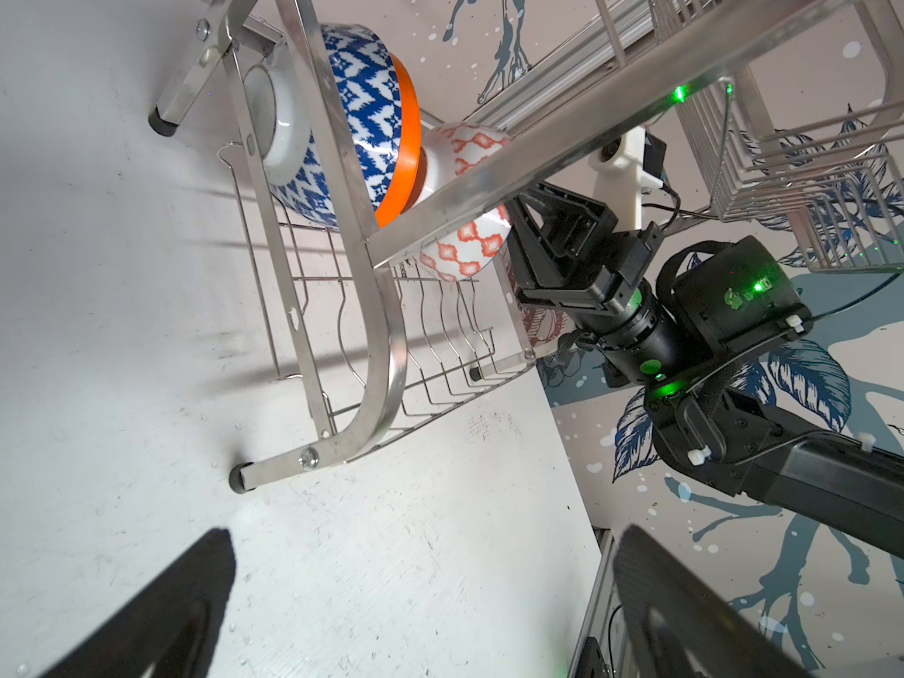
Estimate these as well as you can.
Say whether the steel dish rack seen at (617, 75) is less than 5 centimeters from the pincer tips. Answer in JSON.
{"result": false}

Before grasping the blue-and-white patterned bowl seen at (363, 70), what lateral and vertical alignment move is needed? Answer in cm. A rough figure will do. Answer in JSON. Use signs: + is right and down.
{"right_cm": -3, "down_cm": -10}

